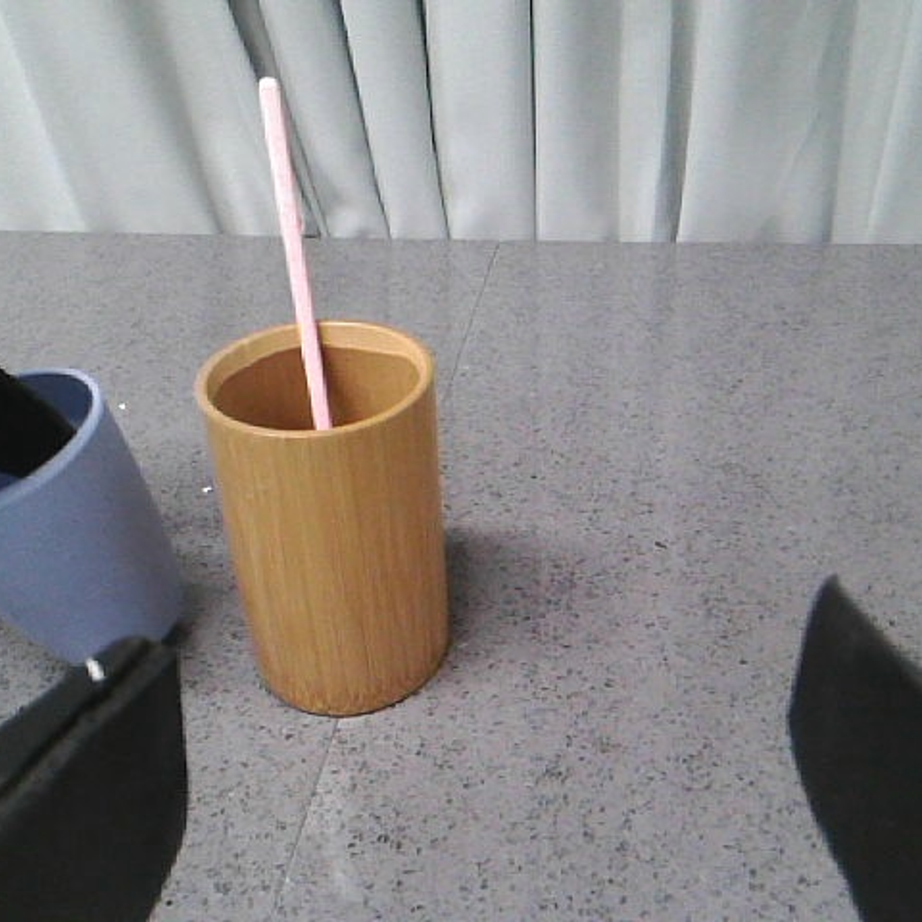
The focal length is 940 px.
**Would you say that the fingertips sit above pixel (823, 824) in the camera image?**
Yes.

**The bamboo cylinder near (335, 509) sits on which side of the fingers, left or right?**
The answer is left.

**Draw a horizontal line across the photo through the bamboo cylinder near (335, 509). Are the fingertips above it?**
No.

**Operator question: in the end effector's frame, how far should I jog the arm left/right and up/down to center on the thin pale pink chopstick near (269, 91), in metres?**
Move the gripper 0.070 metres left and 0.068 metres up.

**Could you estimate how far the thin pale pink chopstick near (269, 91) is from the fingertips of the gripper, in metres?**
Approximately 0.262 metres.

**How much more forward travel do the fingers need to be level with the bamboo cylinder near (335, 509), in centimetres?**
18.4 centimetres ahead.

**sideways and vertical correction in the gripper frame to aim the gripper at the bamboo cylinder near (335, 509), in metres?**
Aligning the claw with the bamboo cylinder near (335, 509) in gripper coordinates takes 0.046 metres left and 0.060 metres down.

